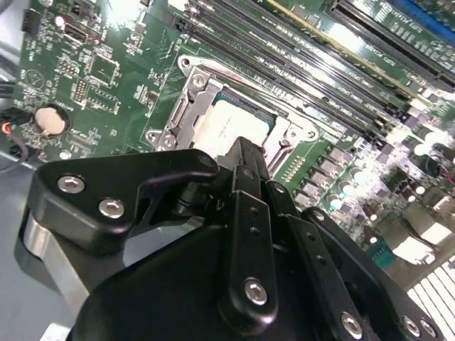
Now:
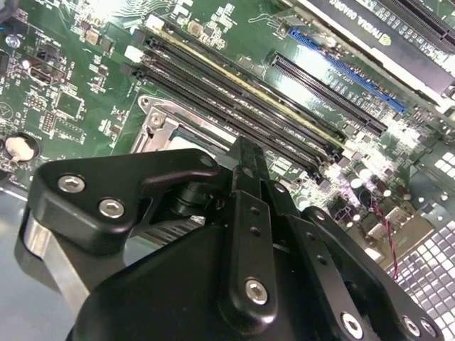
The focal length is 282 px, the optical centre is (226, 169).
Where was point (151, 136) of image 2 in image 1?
[191, 102]
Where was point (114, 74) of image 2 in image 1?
[152, 33]
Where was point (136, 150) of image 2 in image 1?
[174, 120]
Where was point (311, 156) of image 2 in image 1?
[369, 120]
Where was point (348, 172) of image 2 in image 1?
[409, 139]
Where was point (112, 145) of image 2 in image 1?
[148, 115]
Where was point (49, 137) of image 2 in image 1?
[81, 108]
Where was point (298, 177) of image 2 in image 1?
[353, 145]
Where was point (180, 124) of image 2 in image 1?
[224, 86]
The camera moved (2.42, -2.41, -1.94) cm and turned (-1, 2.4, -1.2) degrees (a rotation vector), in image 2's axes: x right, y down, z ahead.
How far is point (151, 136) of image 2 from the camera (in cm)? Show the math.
Same point in image 1: (191, 102)
Lens distortion: small
Corrected for the turn = (191, 102) rotated by (1, -2.4, 1.2) degrees = (180, 96)
Parallax in y = 96 − 136 = -40 px
Pixels from centre = 96 − 169 = -73 px
Depth = (focal length × move down − pixels from centre × move ahead) / parallax = (282 × (-2.41) − (-73) × (-1.94)) / (-40) = (-679.62 − 141.62) / (-40) = -821.24 / (-40) = 20.5 cm
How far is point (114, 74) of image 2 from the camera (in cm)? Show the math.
Same point in image 1: (152, 33)
Lens distortion: small
Corrected for the turn = (152, 33) rotated by (1, -2.4, 1.2) degrees = (142, 24)
Parallax in y = 24 − 74 = -50 px
Pixels from centre = 24 − 169 = -145 px
Depth = (focal length × move down − pixels from centre × move ahead) / parallax = (282 × (-2.41) − (-145) × (-1.94)) / (-50) = (-679.62 − 281.3) / (-50) = -960.92 / (-50) = 19.2 cm
